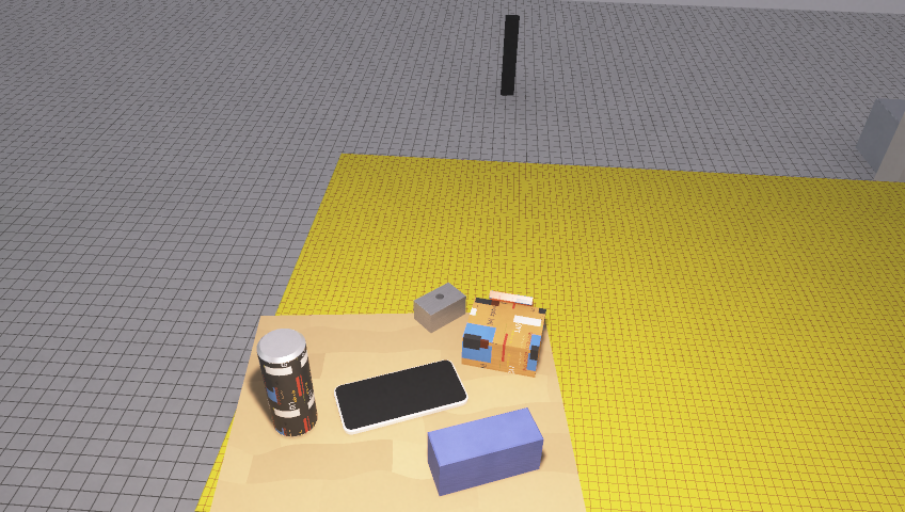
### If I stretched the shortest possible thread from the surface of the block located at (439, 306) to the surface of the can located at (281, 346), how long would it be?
19.6 cm.

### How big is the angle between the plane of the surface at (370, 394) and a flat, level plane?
0°.

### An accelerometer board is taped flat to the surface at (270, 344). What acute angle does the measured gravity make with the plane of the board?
90°.

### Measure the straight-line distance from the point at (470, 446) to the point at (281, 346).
23.2 cm.

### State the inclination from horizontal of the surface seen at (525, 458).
90°.

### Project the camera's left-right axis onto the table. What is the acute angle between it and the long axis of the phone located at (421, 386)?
19°.

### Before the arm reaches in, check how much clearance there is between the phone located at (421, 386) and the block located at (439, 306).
5.9 cm.

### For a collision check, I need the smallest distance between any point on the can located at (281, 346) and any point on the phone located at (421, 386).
2.5 cm.

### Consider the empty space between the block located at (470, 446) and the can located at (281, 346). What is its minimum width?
14.5 cm.

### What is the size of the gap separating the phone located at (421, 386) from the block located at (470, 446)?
6.5 cm.

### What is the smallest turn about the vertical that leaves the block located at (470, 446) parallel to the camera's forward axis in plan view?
72°.

